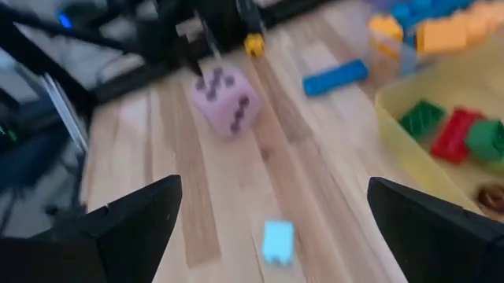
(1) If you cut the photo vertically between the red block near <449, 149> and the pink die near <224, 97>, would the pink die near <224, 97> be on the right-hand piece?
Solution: No
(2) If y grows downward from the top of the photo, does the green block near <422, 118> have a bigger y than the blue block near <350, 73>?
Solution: Yes
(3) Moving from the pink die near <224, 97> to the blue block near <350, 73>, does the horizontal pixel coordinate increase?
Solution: Yes
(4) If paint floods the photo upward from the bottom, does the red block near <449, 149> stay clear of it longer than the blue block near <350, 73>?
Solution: No
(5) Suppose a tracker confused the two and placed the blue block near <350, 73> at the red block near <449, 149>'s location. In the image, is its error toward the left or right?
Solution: Right
